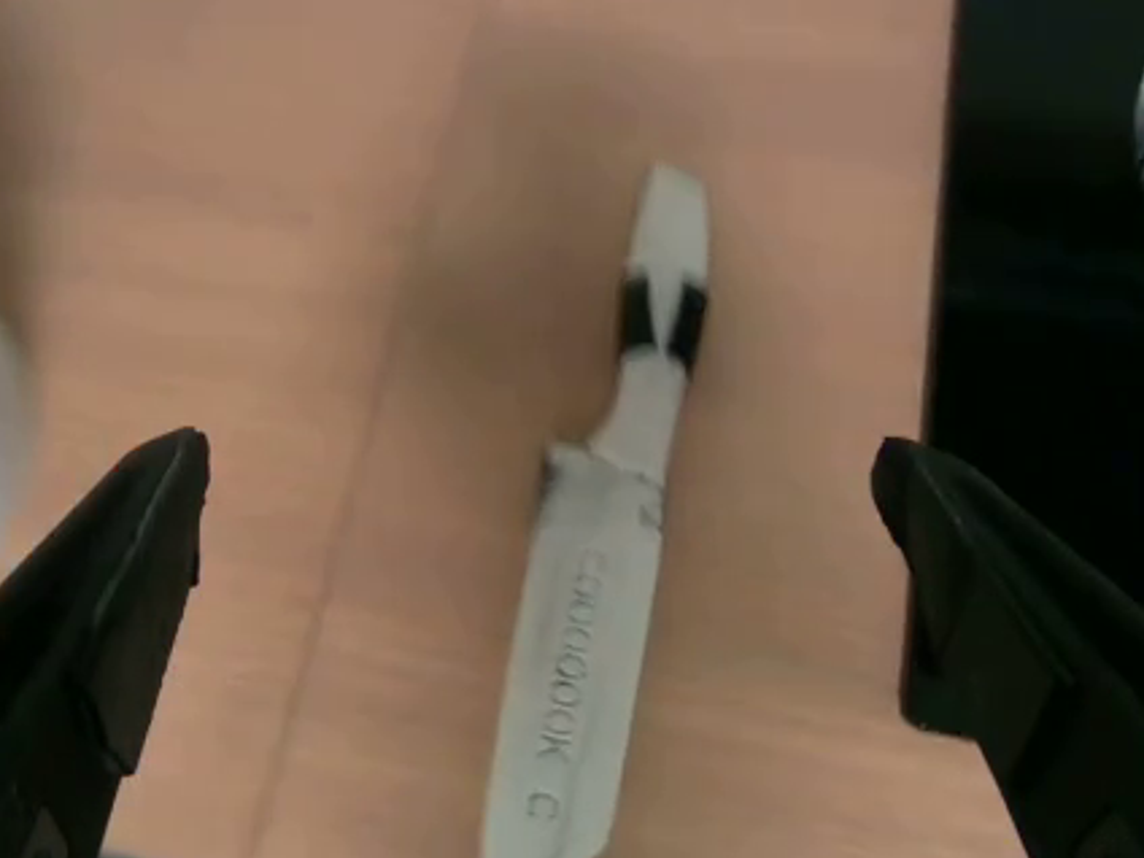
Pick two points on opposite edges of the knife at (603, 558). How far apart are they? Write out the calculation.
True size ≈ 4.3 cm
Edge pixels: (533, 546), (657, 568)
Size in the image = √((657 - 533)² + (568 - 546)²) = 126 px
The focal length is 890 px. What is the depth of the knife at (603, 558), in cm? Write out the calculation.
Depth = focal length × true size / size in the image = 890 × 4.3 / 126 = 30.4 cm
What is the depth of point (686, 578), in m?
0.307
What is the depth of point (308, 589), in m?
0.311
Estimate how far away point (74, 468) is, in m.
0.329
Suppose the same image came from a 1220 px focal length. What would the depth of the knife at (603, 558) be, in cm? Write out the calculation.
Depth = focal length × true size / size in the image = 1220 × 4.3 / 126 = 41.6 cm
